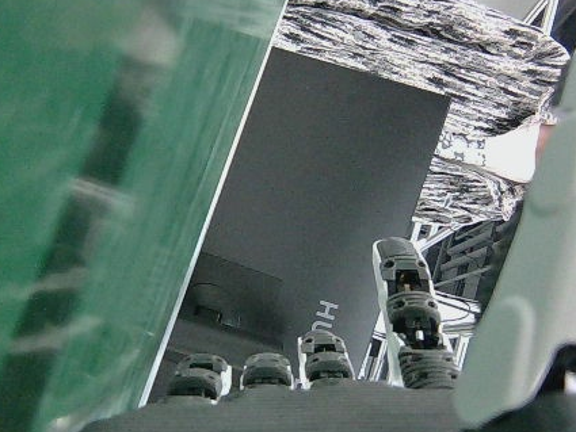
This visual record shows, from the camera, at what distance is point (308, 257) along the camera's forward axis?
59.2cm

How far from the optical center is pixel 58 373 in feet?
0.341

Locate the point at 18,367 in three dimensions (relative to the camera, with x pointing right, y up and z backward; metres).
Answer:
(-0.035, -0.020, -0.082)

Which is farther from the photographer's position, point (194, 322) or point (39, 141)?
point (194, 322)

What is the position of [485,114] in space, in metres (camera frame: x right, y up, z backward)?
(0.387, 0.199, -1.236)

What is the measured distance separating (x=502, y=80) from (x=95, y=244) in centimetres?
123.6

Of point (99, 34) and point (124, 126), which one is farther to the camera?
point (124, 126)

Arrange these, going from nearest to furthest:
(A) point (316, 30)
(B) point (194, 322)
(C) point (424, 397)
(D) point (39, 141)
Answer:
(D) point (39, 141)
(C) point (424, 397)
(B) point (194, 322)
(A) point (316, 30)

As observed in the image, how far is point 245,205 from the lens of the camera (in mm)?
598

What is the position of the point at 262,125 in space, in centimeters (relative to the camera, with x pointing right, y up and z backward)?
(-2.4, 8.5, -59.1)

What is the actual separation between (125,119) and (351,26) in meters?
1.145

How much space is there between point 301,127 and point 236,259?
13.9 cm

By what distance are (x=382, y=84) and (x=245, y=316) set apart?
0.252 metres

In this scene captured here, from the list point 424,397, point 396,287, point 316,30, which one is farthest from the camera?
point 316,30

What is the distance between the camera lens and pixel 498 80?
1222 millimetres

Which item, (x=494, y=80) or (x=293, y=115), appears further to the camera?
(x=494, y=80)

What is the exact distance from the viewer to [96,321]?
120mm

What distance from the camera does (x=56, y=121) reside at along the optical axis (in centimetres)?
7.1

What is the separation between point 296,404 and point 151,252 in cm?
8.1

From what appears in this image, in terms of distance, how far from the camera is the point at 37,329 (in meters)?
0.086

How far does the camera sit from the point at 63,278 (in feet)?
0.296

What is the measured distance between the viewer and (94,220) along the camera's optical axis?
95mm

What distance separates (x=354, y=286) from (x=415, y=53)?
2.435 ft
